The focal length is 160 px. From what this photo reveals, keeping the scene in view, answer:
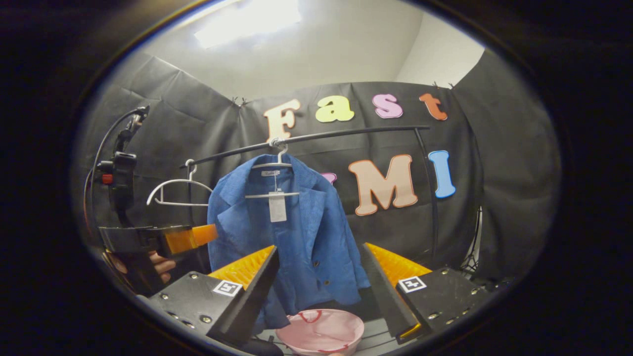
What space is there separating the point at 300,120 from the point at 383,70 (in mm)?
1281

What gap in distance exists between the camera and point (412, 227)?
698 millimetres

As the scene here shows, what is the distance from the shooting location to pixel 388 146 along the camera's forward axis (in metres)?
0.80

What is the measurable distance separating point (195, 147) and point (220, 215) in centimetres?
64.4

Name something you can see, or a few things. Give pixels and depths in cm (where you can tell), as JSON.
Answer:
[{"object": "black rail", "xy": [346, 133], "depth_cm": 46.6}, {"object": "blue corduroy jacket", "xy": [291, 232], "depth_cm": 43.6}, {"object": "empty white hanger", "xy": [173, 192]}, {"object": "pink laundry hamper", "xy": [322, 331]}]

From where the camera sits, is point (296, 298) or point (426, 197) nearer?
point (296, 298)

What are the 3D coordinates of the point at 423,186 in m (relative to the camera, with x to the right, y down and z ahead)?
(0.572, 0.032, 0.727)

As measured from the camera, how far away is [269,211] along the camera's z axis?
0.40 metres

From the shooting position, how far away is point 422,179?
0.73 metres

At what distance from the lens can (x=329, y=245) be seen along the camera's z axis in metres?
0.47

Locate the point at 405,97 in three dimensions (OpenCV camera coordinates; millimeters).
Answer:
(634, -690, 859)

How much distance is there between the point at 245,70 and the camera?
111.3cm

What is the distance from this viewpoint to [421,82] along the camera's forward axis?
101.1 centimetres

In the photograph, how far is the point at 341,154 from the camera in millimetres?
836

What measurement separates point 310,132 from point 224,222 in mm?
774

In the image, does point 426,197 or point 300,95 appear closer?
point 426,197

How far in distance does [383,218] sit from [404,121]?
0.68m

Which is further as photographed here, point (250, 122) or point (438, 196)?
point (250, 122)
